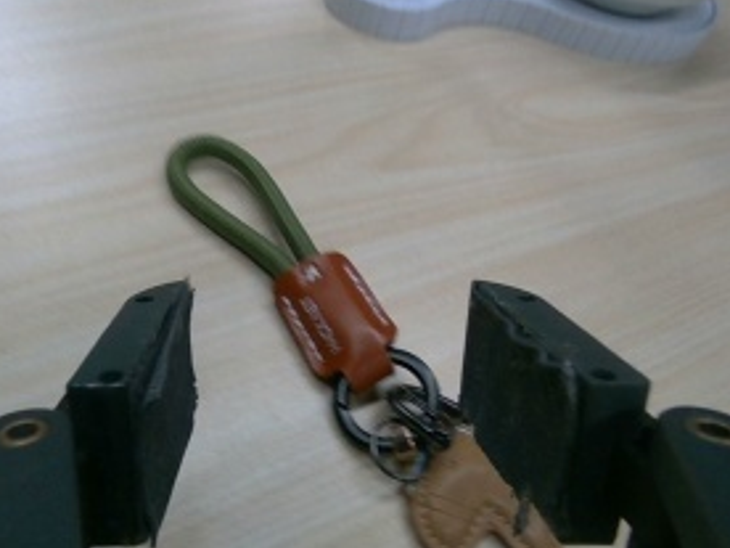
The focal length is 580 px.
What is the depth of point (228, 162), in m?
0.20
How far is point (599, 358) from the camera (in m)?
0.07
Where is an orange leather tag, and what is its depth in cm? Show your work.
Position in the image: (339, 324)
Edge pixels: (299, 266), (376, 383)
Size in pixels = √((376 - 299)² + (383 - 266)²) = 140 px
Actual size ≈ 3.9 cm
Depth = focal length × actual size / size in pixels = 580 × 3.9 / 140 = 16.2 cm
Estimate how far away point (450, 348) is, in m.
0.17
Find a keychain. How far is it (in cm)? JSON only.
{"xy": [466, 506], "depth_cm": 13.7}
